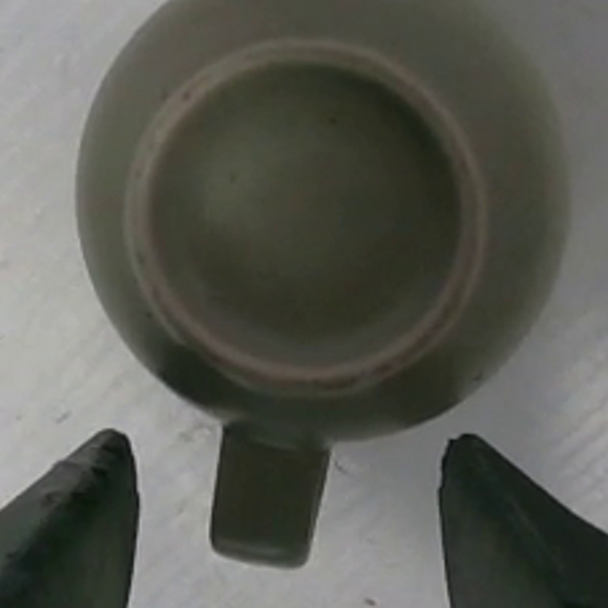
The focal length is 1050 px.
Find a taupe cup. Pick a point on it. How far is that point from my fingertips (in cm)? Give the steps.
Where the fingertips would meet: at (288, 455), depth ≈ 14.9 cm
Taupe cup: at (328, 183), depth ≈ 11.8 cm
Forward = object depth - fingertip depth = 11.8 - 14.9 = -3.1 cm
Right of the fingertips ≈ 0.5 cm
Down from the fingertips ≈ -3.4 cm
Total distance = √(forward² + right² + down²) = √((-3.1)² + 0.5² + (-3.4)²) = 4.6 cm
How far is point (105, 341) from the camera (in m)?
0.179
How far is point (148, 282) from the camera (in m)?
0.121
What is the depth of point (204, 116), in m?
0.117
